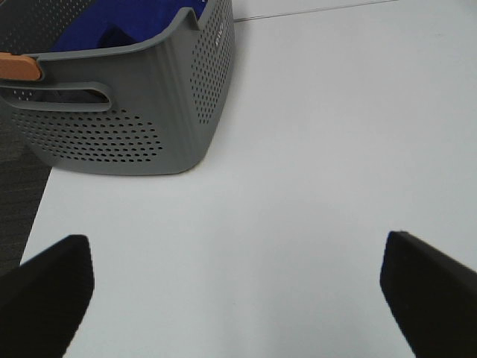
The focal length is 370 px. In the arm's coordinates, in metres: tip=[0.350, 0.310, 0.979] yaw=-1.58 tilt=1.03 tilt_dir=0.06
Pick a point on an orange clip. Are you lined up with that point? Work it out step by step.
Orange clip: pixel (19, 66)
Where the gripper would land if lowered straight down: below the picture
Gap right in the picture: about -0.199 m
Gap up in the picture: about 0.219 m
Picture right, in the arm's axes = (cos(yaw), sin(yaw)) = (cos(-1.58), sin(-1.58)) = (-0.009, -1.000)
Picture up, in the arm's axes = (-sin(yaw), cos(yaw)) = (1.000, -0.009)
Move = gap right * picture right + gap up * picture up = -0.199 * (-0.009, -1.000) + 0.219 * (1.000, -0.009) = (0.221, 0.197) m
New position = tip + move = (0.350, 0.310) + (0.221, 0.197) = (0.571, 0.507) m
Length of the move = sqrt(0.221^2 + 0.197^2) = 0.296 m
Lined up (within 0.02 m)? 0.296 >= 0.02, so no
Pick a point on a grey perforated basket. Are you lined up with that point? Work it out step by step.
Grey perforated basket: pixel (142, 127)
Where the gripper would land if lowered straight down: below the picture
Gap right in the picture: about -0.115 m
Gap up in the picture: about 0.224 m
Picture right, in the arm's axes = (cos(yaw), sin(yaw)) = (cos(-1.58), sin(-1.58)) = (-0.009, -1.000)
Picture up, in the arm's axes = (-sin(yaw), cos(yaw)) = (1.000, -0.009)
Move = gap right * picture right + gap up * picture up = -0.115 * (-0.009, -1.000) + 0.224 * (1.000, -0.009) = (0.225, 0.113) m
New position = tip + move = (0.350, 0.310) + (0.225, 0.113) = (0.575, 0.423) m
Length of the move = sqrt(0.225^2 + 0.113^2) = 0.252 m
Lined up (within 0.02 m)? 0.252 >= 0.02, so no
